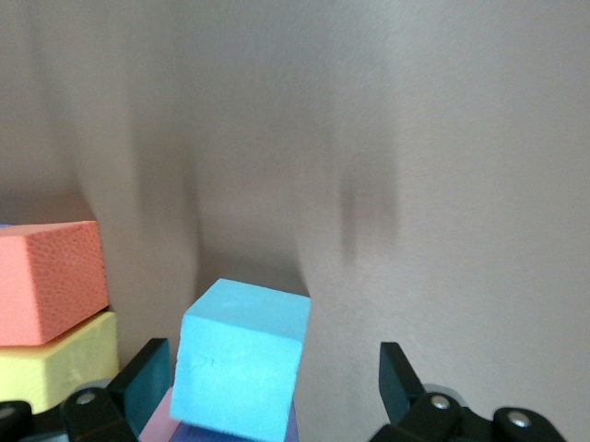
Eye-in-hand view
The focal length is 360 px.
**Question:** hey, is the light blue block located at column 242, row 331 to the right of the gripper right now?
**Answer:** no

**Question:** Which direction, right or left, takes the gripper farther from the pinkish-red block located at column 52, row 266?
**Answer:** right

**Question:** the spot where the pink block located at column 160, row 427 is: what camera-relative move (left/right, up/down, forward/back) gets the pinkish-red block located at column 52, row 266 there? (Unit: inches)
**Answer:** right: 2.2 inches, down: 3.8 inches, forward: 0.5 inches

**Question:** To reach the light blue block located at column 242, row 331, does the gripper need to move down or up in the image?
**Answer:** up

